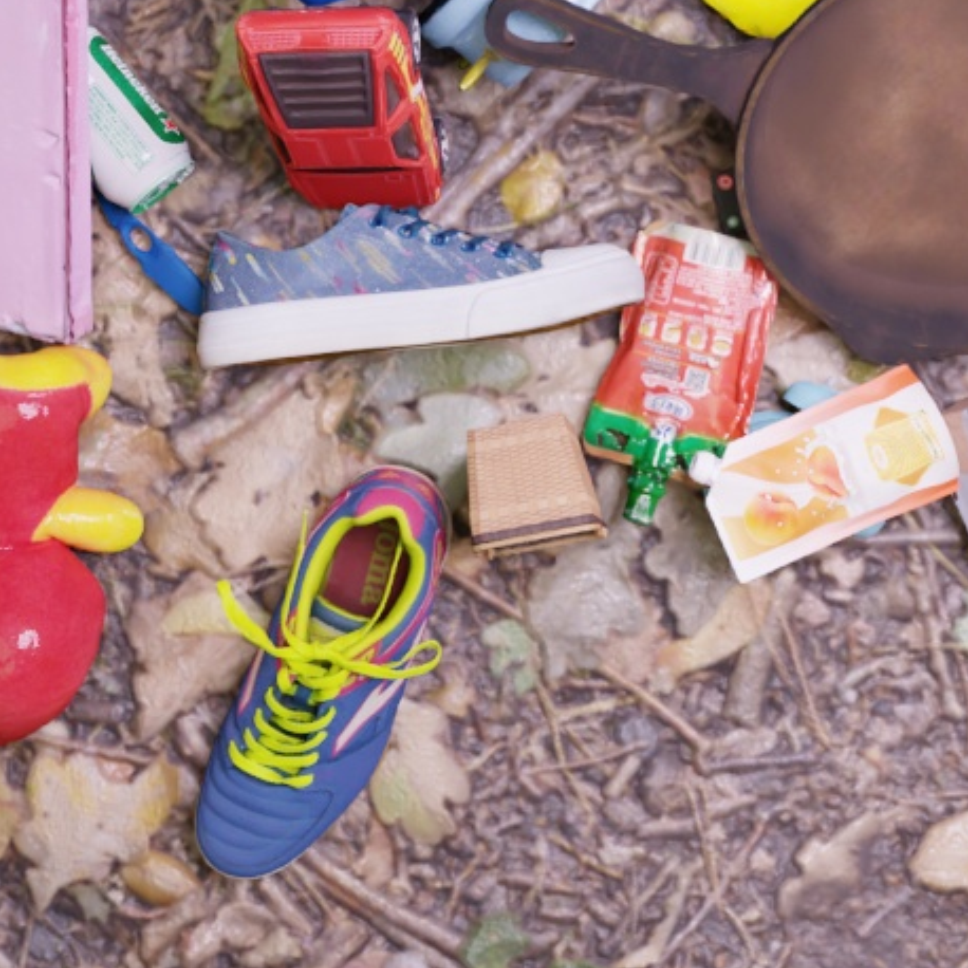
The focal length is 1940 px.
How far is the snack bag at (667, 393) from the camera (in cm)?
99.1
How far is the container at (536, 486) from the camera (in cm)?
98.4
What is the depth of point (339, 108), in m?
0.920
